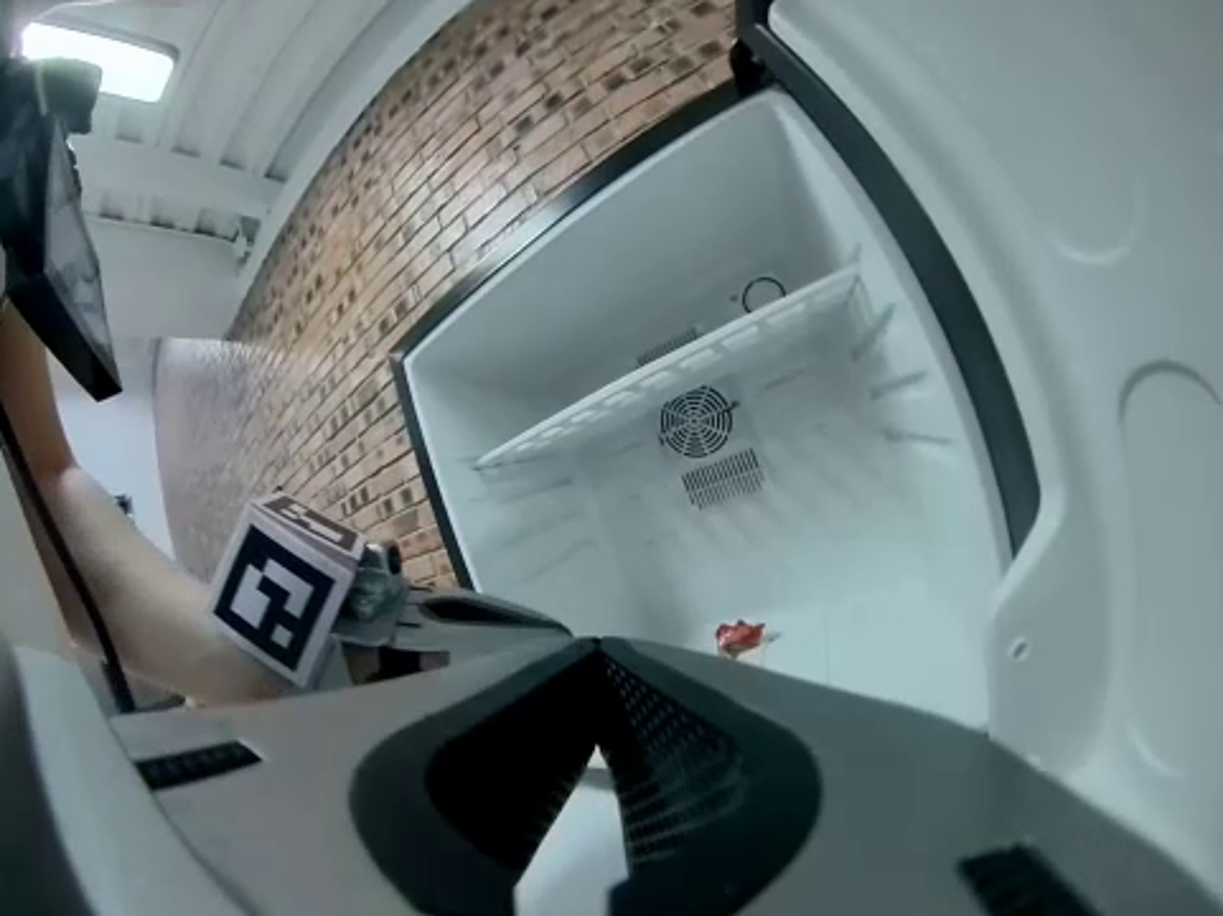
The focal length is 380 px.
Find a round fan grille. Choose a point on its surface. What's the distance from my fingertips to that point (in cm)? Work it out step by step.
Where the fingertips would meet: at (573, 625), depth: about 10.7 cm
Round fan grille: at (695, 426), depth: about 40.9 cm
Ahead = object depth - fingertip depth = 40.9 - 10.7 = 30.2 cm
Right of the fingertips: about 11.3 cm
Down from the fingertips: about -7.3 cm
Total distance = sqrt(ahead^2 + right^2 + down^2) = sqrt(30.2^2 + 11.3^2 + (-7.3)^2) = 33.1 cm
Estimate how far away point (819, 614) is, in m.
0.36
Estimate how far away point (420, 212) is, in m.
0.79
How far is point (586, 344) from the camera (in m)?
0.43
